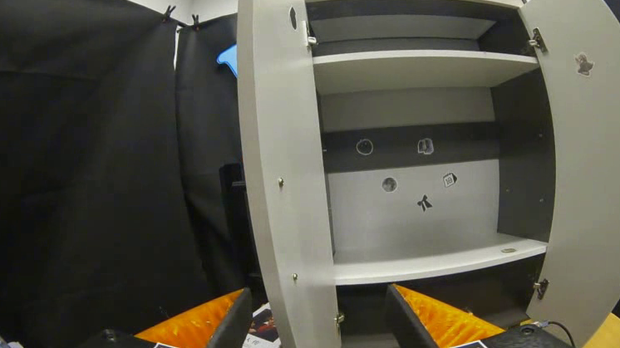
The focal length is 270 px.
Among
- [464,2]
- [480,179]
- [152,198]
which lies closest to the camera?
[464,2]

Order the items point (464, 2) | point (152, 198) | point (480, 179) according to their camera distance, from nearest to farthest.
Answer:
point (464, 2) → point (480, 179) → point (152, 198)

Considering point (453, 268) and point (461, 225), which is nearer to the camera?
point (453, 268)

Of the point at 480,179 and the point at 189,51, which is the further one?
the point at 189,51

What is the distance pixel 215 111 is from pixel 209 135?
11.0 cm

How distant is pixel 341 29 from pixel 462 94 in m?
0.381

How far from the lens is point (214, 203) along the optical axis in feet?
3.200

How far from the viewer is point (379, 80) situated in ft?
1.857

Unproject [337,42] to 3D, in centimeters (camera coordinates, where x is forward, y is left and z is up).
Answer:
(66.4, -7.1, 42.1)

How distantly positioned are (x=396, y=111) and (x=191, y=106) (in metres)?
0.768

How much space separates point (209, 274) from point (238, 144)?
63.8 centimetres

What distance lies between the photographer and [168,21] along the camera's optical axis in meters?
0.822

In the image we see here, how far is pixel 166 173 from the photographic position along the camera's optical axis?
861mm

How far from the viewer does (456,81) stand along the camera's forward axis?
0.553 meters

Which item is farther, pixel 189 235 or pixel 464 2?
pixel 189 235

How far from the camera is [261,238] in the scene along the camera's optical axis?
0.533 ft

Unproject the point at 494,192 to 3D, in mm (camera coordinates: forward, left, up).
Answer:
(618, -517, -58)

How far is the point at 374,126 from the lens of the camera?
673mm

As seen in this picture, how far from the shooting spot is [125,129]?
722 millimetres

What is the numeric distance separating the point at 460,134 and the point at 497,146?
12.3cm

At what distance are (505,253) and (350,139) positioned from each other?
1.608ft

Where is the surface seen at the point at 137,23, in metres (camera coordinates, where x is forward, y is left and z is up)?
(0.691, 0.670, 0.647)

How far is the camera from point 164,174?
2.798 feet
